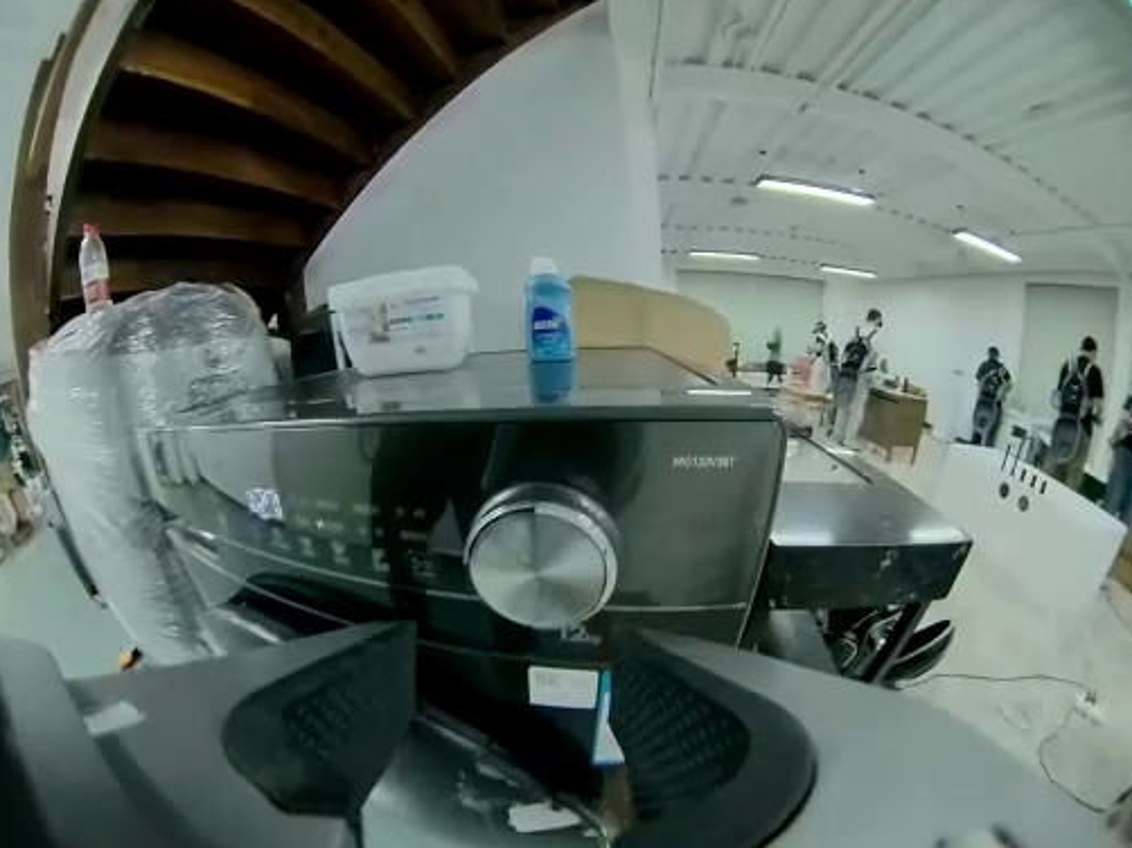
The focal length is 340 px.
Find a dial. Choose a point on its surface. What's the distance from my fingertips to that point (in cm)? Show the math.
Where the fingertips would meet: pixel (496, 623), depth ≈ 10.7 cm
Dial: pixel (542, 555), depth ≈ 12.9 cm
Ahead = object depth − fingertip depth = 12.9 − 10.7 = 2.2 cm
Right of the fingertips ≈ 1.7 cm
Down from the fingertips ≈ -1.7 cm
Total distance = √(ahead² + right² + down²) = √(2.2² + 1.7² + (-1.7)²) = 3.3 cm
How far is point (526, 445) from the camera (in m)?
0.134
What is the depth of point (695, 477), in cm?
12.4
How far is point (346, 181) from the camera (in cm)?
128.3
